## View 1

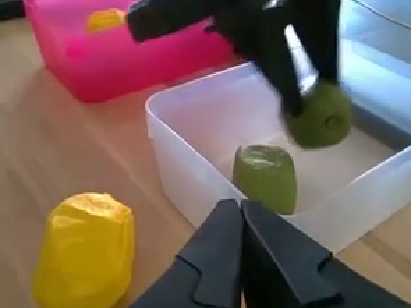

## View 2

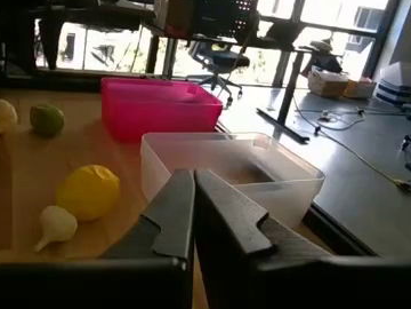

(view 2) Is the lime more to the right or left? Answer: left
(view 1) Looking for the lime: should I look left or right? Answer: right
